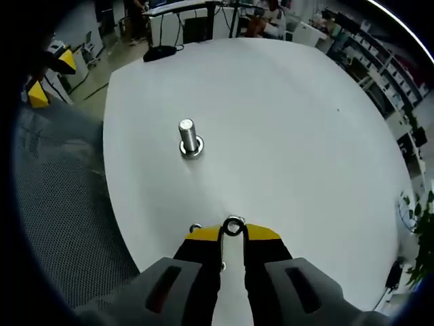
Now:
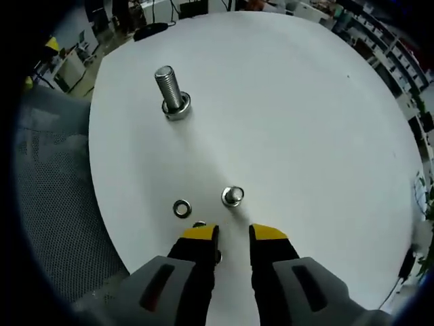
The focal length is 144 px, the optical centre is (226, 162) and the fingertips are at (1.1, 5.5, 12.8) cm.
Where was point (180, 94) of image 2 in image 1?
[196, 138]
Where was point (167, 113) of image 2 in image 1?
[184, 154]
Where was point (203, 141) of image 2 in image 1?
[213, 180]
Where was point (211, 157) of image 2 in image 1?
[219, 193]
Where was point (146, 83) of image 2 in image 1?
[158, 111]
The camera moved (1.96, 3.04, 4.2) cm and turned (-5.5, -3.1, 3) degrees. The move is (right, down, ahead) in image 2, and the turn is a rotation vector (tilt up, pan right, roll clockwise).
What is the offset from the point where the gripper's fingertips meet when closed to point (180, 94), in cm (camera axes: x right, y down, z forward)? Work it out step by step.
Same point in image 1: (196, 138)
Lens distortion: too large to triangulate
Estimated depth ≈ 14.0 cm
Right of the camera ≈ -5.1 cm
Down from the camera ≈ -7.6 cm
Offset = (right, down, depth) − fingertips = (-5.1, -7.6, 14.0) − (1.1, 5.5, 12.8) = (-6.2, -13.1, 1.2) cm
Between the fingers? no
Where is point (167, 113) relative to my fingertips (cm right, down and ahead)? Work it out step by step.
Same point in image 1: (184, 154)
Lens distortion: too large to triangulate
Estimated depth ≈ 15.2 cm
Right of the camera ≈ -6.9 cm
Down from the camera ≈ -5.7 cm
Offset = (right, down, depth) − fingertips = (-6.9, -5.7, 15.2) − (1.1, 5.5, 12.8) = (-8.0, -11.2, 2.4) cm
Between the fingers? no
